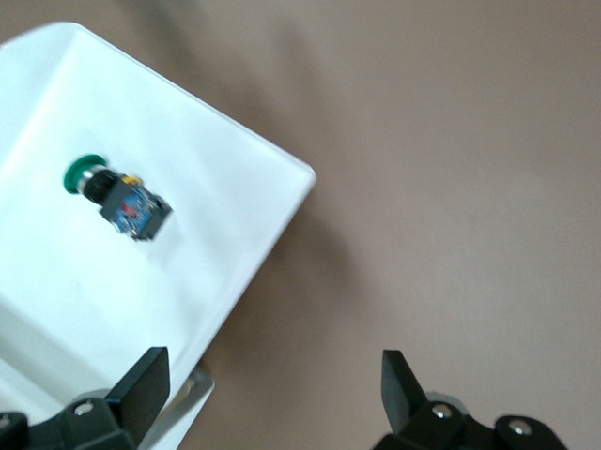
Input: Let me know the depth of the drawer at 56,282. I need it in cm. Just the number.
Output: 32.1
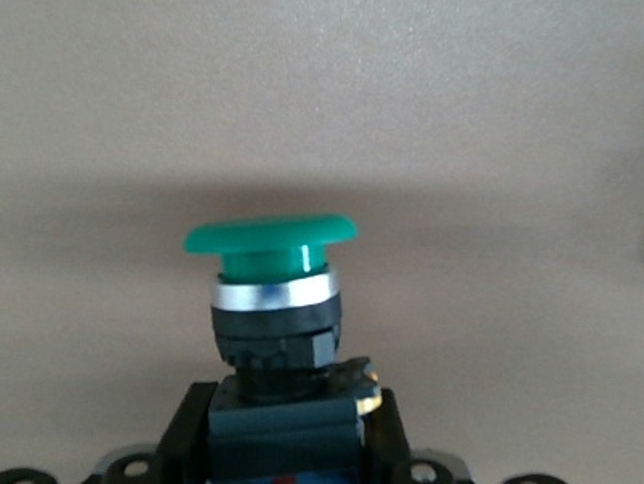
Input: Let me know the depth of the green button at 271,292. I need it in cm. Just the number.
Output: 13.4
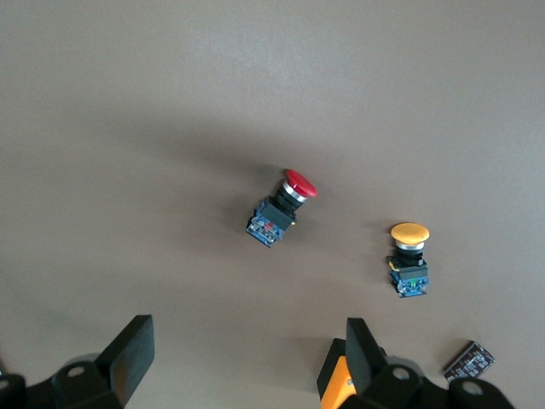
Input: Let me know the depth of the yellow-capped button at 409,256. I need it in cm. Just the number.
Output: 36.4
